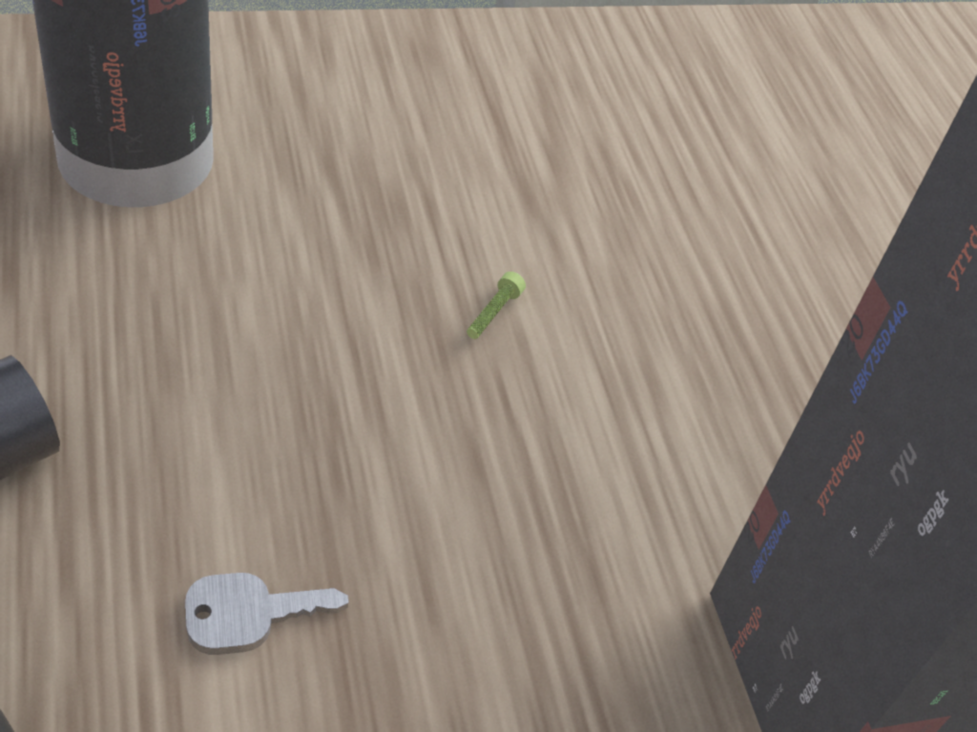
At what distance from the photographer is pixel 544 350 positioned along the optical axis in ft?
1.219

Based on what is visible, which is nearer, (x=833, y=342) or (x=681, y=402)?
(x=681, y=402)

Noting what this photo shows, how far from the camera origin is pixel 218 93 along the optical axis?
0.426m

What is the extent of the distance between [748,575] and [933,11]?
1.027 feet

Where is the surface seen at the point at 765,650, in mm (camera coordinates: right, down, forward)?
(64, 65, 296)

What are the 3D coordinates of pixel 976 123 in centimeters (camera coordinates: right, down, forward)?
(7.8, -3.9, 20.5)

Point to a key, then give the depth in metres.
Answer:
(247, 611), 0.301 metres

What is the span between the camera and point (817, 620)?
0.889ft

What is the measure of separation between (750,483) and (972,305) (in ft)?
0.480

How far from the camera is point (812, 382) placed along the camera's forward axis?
378mm

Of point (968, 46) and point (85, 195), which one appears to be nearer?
point (85, 195)

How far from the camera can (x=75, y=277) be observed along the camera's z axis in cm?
36.5

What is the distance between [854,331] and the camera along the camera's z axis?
24.7 cm

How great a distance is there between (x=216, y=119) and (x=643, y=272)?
146 mm

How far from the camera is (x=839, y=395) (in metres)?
0.254

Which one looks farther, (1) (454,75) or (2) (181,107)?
(1) (454,75)

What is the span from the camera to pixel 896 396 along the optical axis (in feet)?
0.769
